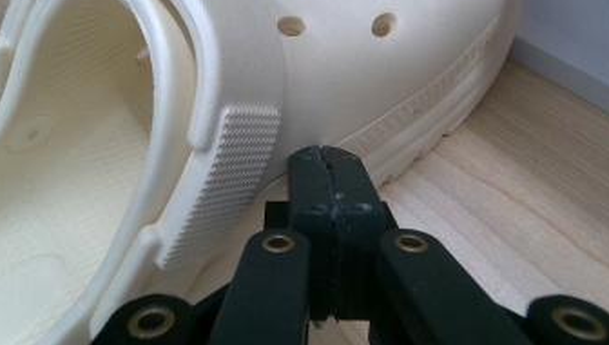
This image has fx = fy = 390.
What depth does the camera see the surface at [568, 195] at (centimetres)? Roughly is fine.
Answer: Approximately 14 cm.
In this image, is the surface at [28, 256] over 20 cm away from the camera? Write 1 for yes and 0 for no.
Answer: 0
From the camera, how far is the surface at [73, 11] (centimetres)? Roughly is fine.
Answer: Its depth is about 10 cm.
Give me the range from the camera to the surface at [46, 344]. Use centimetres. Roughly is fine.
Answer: The camera is 9 cm from the surface at [46, 344].
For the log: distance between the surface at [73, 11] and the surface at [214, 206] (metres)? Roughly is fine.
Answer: About 0.07 m, straight-line.
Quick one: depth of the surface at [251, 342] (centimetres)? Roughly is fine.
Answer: The surface at [251, 342] sits about 5 cm away.
